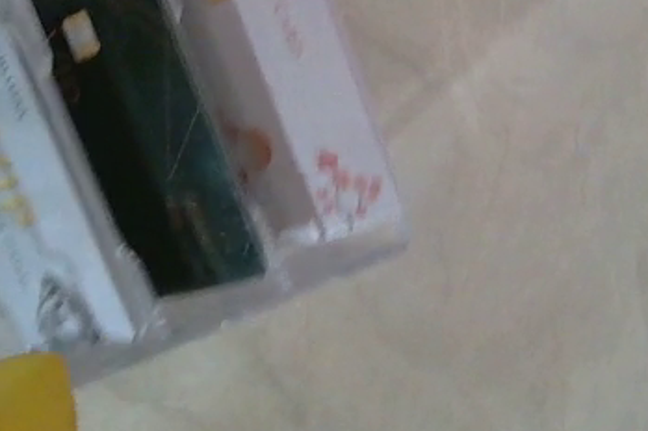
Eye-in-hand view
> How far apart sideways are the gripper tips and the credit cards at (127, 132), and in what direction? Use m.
0.061 m left
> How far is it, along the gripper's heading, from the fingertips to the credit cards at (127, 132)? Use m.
0.097 m
